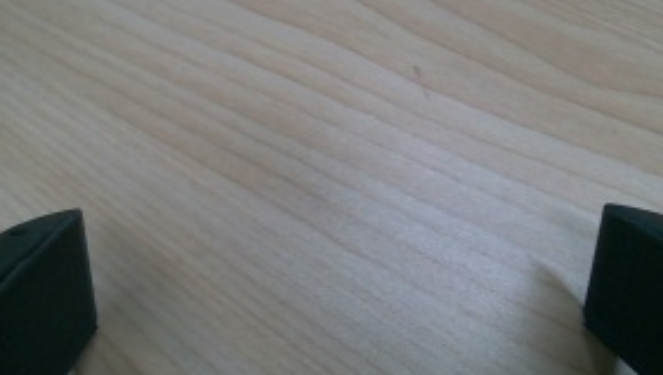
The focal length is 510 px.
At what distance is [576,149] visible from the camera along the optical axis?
0.381 ft

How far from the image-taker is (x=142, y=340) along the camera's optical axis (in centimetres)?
9.2

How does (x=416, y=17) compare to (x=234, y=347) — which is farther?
(x=416, y=17)

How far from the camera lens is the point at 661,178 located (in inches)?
4.50

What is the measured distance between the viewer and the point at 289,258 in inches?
3.96

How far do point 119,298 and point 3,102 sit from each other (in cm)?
5.7

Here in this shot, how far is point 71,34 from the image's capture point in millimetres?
123

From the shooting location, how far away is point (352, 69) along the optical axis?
0.123m

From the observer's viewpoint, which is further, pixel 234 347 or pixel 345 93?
pixel 345 93

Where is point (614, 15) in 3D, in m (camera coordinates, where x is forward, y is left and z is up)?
(0.136, -0.072, 0.044)

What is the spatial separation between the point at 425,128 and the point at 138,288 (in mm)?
70

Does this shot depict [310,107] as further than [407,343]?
Yes

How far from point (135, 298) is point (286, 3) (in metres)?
0.082

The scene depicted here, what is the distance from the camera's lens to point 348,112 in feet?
0.384

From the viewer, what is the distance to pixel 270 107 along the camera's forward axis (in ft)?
0.382

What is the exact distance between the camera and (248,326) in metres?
0.094

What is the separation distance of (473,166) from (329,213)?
0.033 meters

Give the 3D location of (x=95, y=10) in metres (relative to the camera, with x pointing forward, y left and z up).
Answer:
(0.127, 0.060, 0.045)

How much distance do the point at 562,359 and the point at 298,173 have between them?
2.41 inches

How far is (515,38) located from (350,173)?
57 mm

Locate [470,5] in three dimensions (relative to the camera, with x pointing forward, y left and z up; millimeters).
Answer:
(135, -36, 47)
